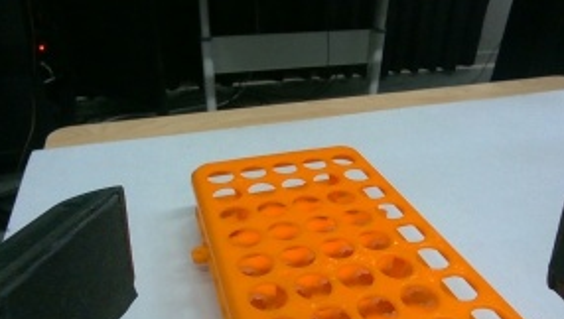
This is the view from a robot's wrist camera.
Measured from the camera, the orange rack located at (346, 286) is 21cm away.
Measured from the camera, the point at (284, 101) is 218cm away.
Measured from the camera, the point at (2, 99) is 130cm away.
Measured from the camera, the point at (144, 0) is 157cm away.
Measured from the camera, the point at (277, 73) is 238cm away.
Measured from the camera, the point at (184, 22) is 214cm away.
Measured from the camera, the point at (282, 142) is 44cm away.
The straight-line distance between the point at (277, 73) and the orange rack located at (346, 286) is 224cm.
